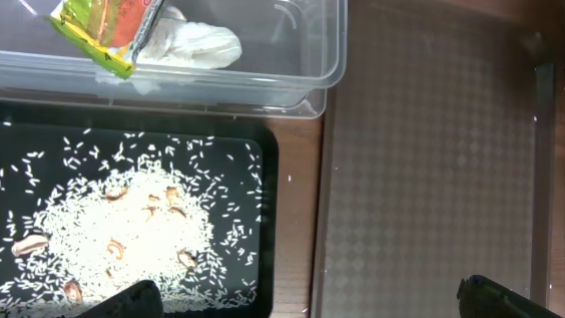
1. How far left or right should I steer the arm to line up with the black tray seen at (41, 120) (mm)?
234 mm left
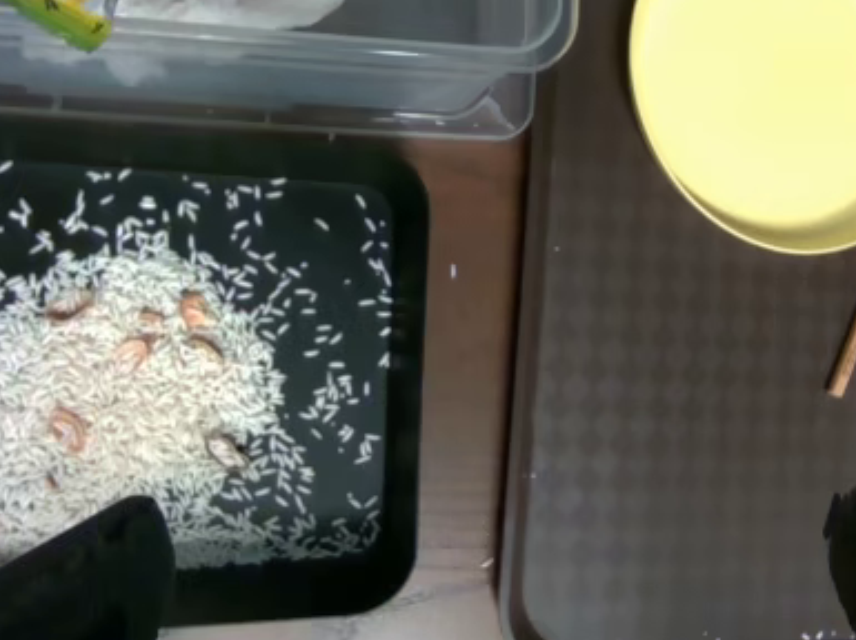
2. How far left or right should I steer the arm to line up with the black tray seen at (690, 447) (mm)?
98 mm right
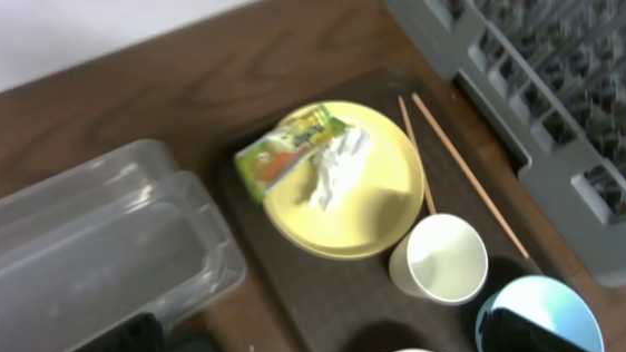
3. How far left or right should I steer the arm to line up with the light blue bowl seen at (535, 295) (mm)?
226 mm right
